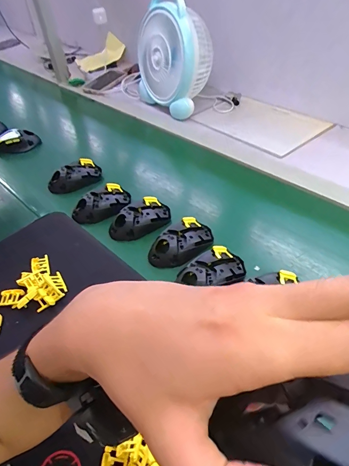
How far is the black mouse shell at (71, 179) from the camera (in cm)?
67.1
